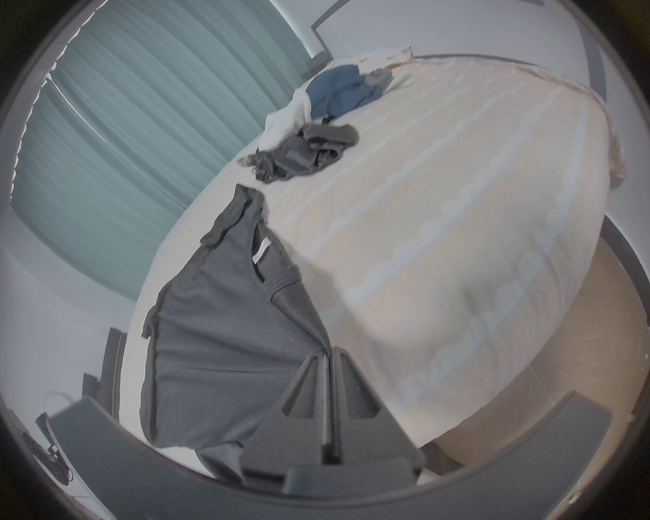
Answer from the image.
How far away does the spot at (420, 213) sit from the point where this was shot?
Around 0.139 meters.
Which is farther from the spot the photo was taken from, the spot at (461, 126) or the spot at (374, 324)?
The spot at (461, 126).
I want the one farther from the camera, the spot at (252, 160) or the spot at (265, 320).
The spot at (252, 160).
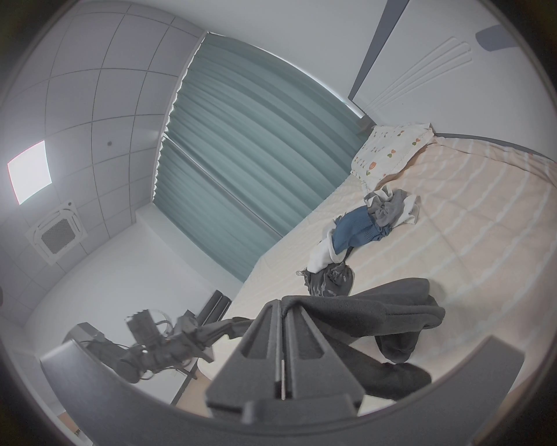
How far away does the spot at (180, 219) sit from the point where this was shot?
Around 2.661 meters.
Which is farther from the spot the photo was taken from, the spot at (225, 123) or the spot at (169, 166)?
The spot at (169, 166).
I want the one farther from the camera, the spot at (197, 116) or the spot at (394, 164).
The spot at (197, 116).
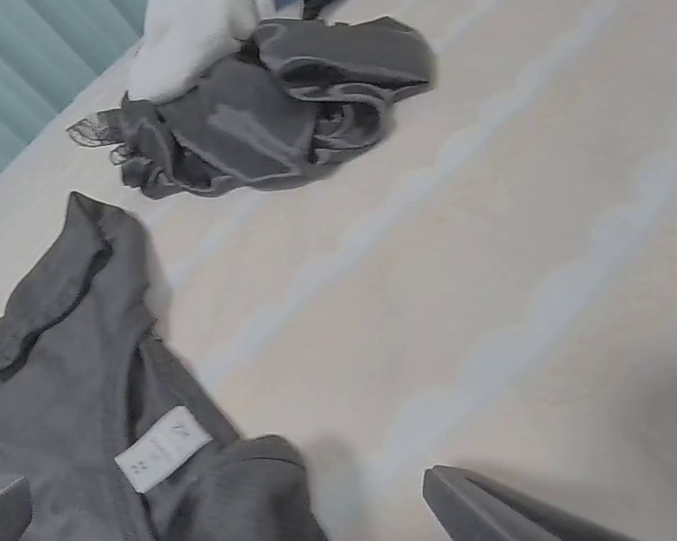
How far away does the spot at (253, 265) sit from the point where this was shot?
Around 0.197 meters.
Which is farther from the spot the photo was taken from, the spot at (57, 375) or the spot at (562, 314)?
The spot at (57, 375).
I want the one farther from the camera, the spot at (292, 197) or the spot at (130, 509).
The spot at (292, 197).
